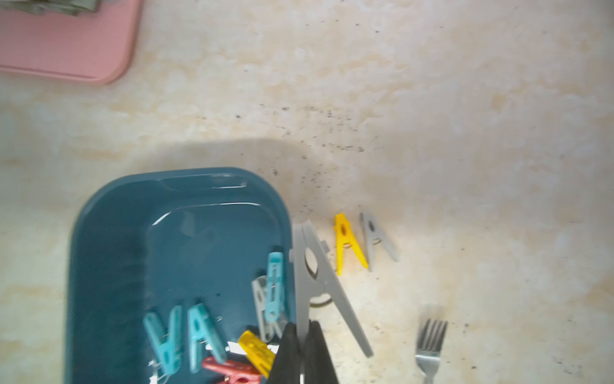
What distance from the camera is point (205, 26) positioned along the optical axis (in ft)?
0.785

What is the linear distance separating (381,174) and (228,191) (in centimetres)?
15.6

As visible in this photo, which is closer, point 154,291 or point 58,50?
point 154,291

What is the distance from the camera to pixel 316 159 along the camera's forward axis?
224 millimetres

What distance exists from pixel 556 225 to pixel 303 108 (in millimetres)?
278

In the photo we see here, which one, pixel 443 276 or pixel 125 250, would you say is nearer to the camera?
pixel 125 250

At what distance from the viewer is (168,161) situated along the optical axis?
0.745 feet

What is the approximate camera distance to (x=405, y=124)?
0.225m

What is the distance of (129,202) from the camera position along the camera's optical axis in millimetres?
182

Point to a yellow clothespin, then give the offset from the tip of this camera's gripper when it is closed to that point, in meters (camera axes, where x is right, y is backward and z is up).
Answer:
(344, 239), offset (0.039, -0.111, 0.015)

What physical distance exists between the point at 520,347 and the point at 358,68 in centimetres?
30.3

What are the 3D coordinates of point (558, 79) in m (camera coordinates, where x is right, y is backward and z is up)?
(0.270, -0.227, 0.119)

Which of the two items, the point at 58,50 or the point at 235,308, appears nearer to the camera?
the point at 235,308

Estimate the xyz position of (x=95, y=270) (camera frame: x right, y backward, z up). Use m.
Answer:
(-0.159, -0.164, -0.051)

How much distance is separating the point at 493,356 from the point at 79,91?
19.52 inches

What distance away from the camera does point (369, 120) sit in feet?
0.743

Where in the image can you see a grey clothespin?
[316, 272]

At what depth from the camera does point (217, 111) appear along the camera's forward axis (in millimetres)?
230

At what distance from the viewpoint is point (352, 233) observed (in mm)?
216
